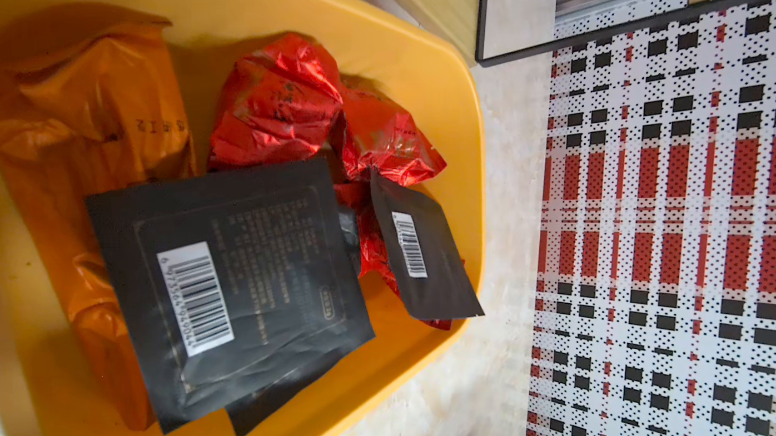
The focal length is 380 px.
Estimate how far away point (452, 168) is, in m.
0.26
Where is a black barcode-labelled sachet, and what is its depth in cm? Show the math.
Pixel: (189, 271)
Edge pixels: (181, 247), (211, 347)
Apparent size = sqrt((211 - 181)^2 + (347 - 247)^2) = 104 px
Physical size: about 3.5 cm
Depth = focal length * physical size / apparent size = 380 * 3.5 / 104 = 12.8 cm
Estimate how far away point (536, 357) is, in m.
0.65
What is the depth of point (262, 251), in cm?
14.7
